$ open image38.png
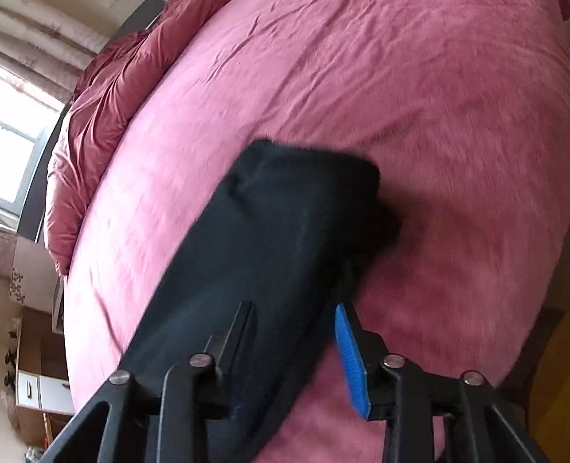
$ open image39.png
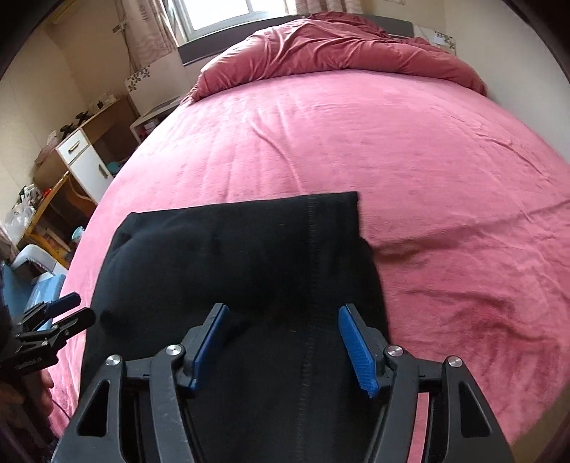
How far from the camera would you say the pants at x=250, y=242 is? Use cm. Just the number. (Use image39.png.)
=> 16.7
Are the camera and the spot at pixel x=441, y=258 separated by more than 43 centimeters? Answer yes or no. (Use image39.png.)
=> No
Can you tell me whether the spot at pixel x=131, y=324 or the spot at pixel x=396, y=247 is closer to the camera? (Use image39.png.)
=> spot at pixel x=131, y=324
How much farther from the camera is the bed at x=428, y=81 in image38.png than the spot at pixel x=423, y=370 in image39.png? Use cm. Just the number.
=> 10.0
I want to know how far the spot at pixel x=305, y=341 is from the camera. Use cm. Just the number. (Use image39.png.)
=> 13.7
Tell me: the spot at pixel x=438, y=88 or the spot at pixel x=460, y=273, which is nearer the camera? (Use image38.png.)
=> spot at pixel x=460, y=273
